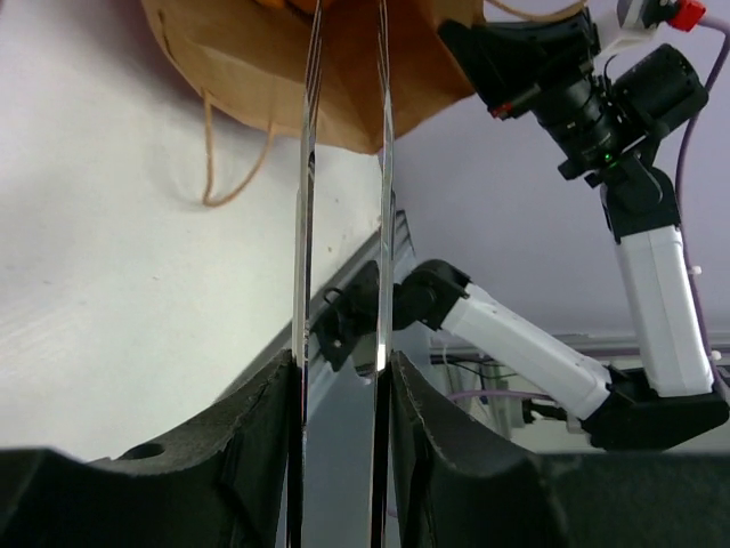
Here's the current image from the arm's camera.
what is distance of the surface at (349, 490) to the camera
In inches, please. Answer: 22 in
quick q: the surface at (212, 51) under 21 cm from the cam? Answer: no
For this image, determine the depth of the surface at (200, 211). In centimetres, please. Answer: 37 cm
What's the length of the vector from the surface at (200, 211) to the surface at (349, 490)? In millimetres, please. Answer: 394 mm
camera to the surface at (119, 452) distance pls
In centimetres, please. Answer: 29 cm
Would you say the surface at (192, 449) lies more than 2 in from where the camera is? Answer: yes
